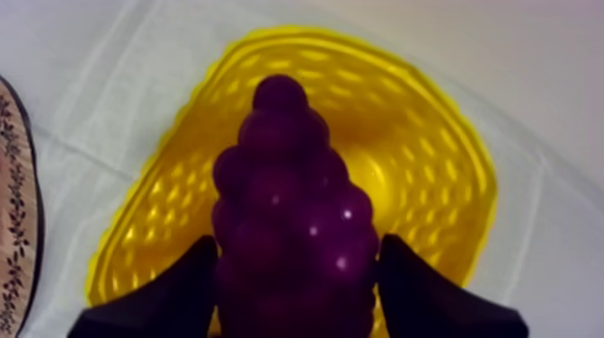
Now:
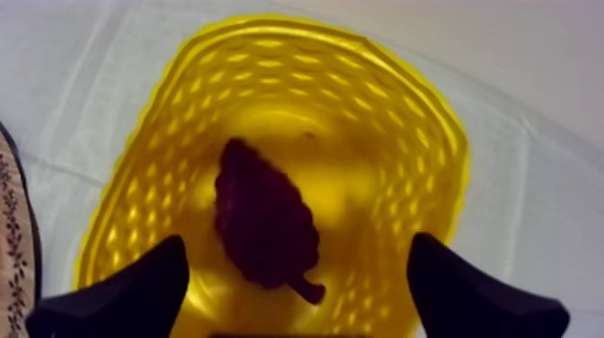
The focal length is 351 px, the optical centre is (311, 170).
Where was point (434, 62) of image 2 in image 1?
[464, 90]
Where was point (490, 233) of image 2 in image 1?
[494, 265]
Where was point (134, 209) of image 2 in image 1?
[155, 207]
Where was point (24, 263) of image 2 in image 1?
[26, 242]
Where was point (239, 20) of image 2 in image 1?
[291, 30]
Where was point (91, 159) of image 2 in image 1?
[107, 143]
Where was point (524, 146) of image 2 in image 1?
[537, 184]
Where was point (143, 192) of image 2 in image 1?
[166, 191]
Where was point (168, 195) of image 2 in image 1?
[188, 195]
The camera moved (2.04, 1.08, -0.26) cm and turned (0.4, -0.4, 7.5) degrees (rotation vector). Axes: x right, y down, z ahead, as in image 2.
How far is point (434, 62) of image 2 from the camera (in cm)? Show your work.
In image 1: (464, 90)
Lens distortion: too large to triangulate
Depth by eye ~ 31.3 cm
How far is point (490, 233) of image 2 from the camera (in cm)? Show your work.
In image 1: (494, 265)
Lens distortion: too large to triangulate
Depth by eye ~ 29.0 cm
